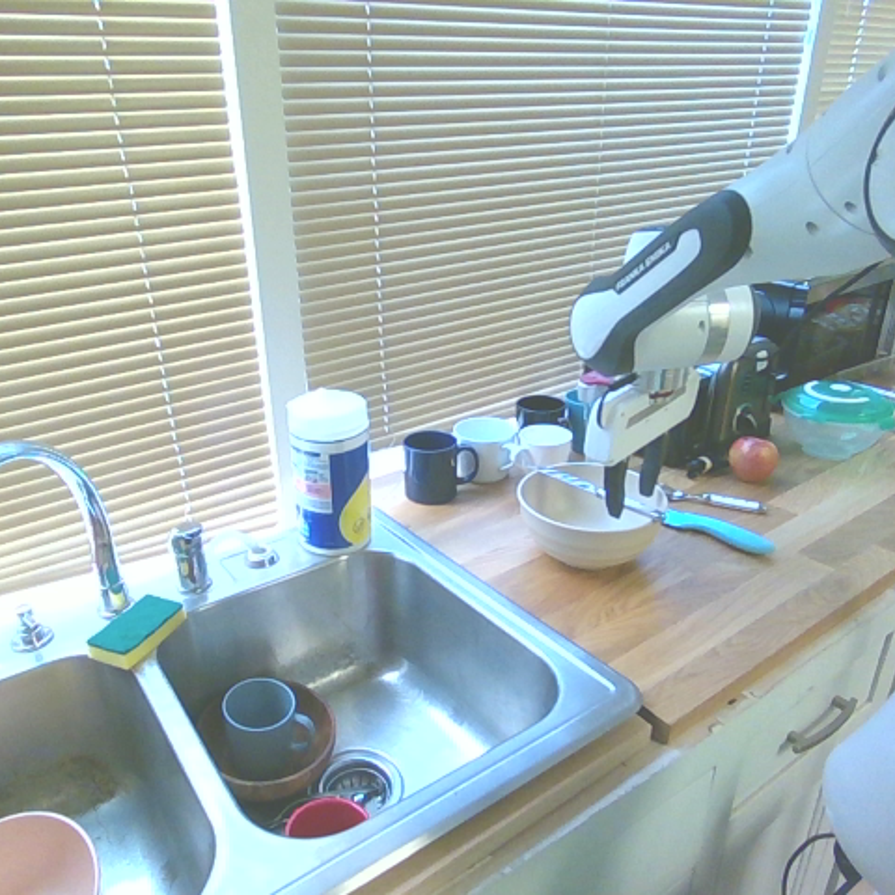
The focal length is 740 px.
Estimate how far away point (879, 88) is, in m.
0.432
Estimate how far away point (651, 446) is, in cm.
93.7
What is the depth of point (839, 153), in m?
0.461
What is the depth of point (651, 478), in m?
0.953
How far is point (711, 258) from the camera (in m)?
0.558
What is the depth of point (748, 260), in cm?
54.5
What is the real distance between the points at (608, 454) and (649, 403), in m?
0.090
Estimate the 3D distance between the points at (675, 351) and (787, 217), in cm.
20.7
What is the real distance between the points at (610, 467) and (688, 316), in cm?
23.6
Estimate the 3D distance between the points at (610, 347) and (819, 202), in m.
0.227
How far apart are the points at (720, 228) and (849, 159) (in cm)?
9.9
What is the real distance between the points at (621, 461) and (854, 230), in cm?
41.5
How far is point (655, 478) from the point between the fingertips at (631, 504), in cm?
4.6
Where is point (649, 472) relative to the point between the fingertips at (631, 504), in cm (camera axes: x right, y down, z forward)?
2.6, -4.1, 0.5
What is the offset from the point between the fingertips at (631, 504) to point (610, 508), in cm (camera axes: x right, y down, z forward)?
-3.7, 0.2, -3.1
